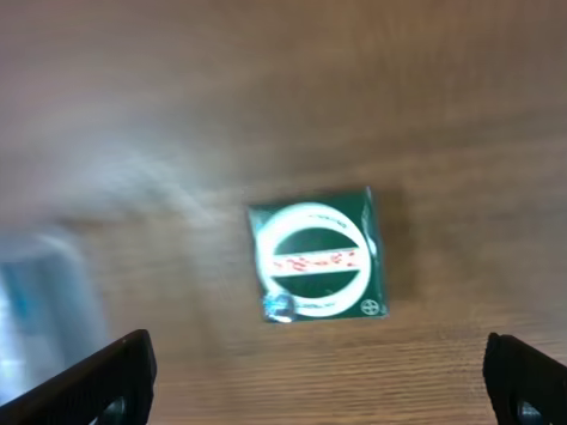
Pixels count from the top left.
> Is the arm lined up on the green Zam-Buk ointment box at (315, 232), give or take 40 millimetres? (yes/no)
Yes
> how much further does the gripper need to advance to be level with the green Zam-Buk ointment box at (315, 232)
Don't use digits.
Ninety-eight millimetres
